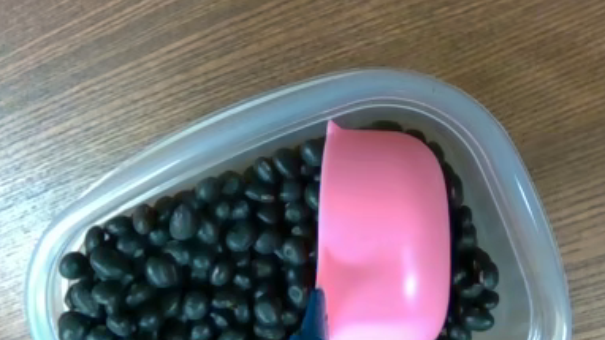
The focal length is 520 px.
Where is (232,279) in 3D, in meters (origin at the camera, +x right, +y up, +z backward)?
(-0.023, -0.037, -0.170)

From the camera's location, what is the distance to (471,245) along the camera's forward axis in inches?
6.99

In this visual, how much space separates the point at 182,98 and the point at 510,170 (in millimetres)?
143

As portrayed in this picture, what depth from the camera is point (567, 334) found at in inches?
5.49

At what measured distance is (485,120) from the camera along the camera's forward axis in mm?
137

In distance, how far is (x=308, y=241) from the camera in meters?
0.170

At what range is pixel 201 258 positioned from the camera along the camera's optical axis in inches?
6.62

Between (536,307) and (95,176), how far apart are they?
19.1 centimetres

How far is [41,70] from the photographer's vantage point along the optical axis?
237 mm

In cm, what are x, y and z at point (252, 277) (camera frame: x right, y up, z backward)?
(-1.7, -3.6, -17.1)

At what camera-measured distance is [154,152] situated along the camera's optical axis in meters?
0.154

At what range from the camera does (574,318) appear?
0.205 metres

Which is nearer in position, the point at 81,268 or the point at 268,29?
the point at 81,268

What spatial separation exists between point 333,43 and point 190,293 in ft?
0.375

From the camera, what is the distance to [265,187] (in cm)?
17.3

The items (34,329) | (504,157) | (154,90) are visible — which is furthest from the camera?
(154,90)

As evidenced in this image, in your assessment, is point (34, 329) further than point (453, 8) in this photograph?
No

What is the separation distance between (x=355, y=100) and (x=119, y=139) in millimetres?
133

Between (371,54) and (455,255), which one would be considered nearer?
(455,255)

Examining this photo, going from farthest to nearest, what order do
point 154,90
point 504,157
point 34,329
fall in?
point 154,90 > point 34,329 > point 504,157

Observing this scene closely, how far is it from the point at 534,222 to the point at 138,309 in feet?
0.403

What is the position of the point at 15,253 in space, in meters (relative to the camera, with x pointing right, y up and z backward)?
(-0.136, -0.040, -0.248)

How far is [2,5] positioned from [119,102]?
6.7 cm
